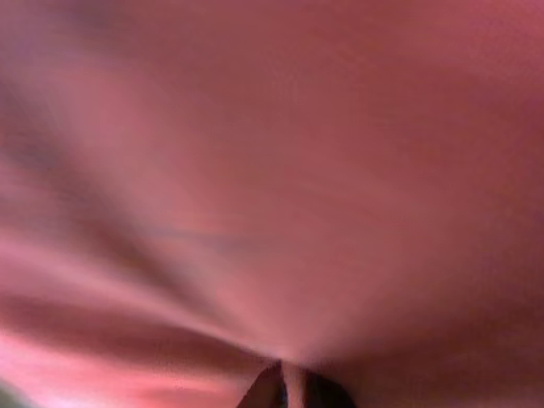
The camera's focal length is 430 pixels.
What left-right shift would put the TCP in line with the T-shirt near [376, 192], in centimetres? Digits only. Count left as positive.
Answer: -1.3
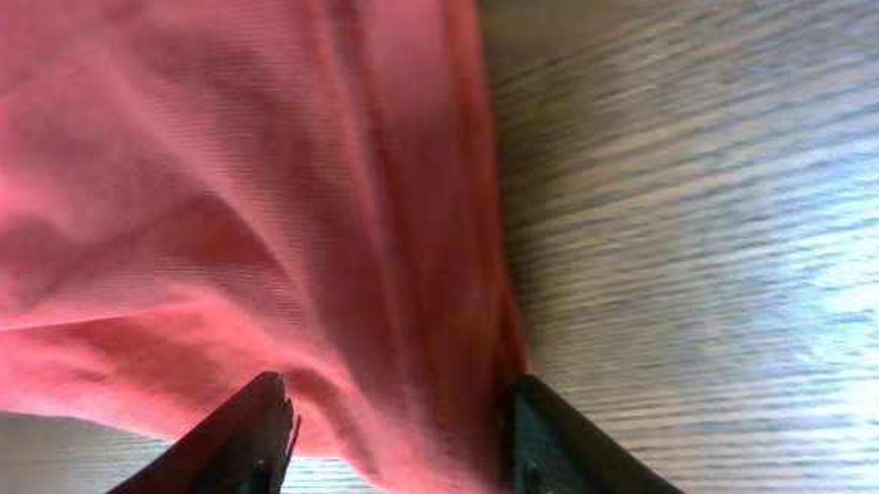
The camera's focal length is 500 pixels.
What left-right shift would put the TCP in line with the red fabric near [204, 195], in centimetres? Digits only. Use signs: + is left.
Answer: 4.2
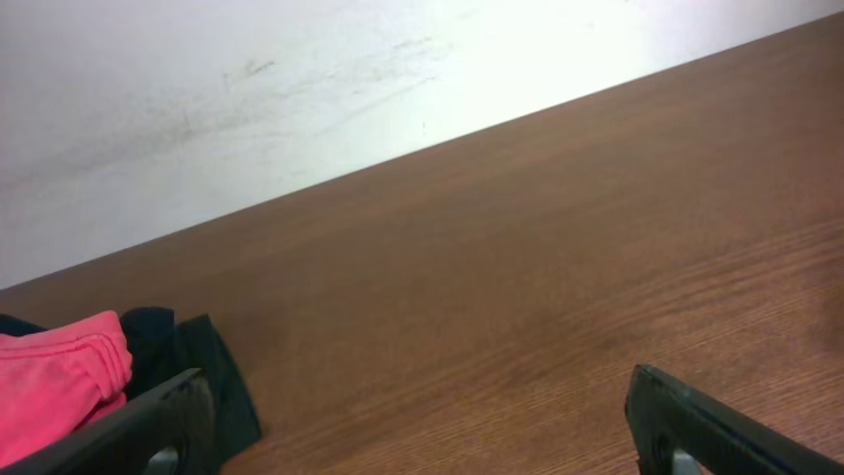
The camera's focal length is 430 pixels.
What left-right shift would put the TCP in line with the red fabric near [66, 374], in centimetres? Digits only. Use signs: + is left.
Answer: 20.5
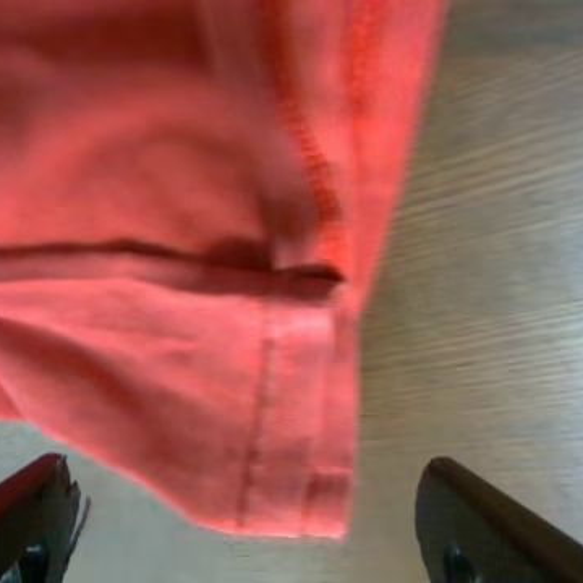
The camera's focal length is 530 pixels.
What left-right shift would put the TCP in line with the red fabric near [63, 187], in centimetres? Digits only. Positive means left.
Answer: 5.7
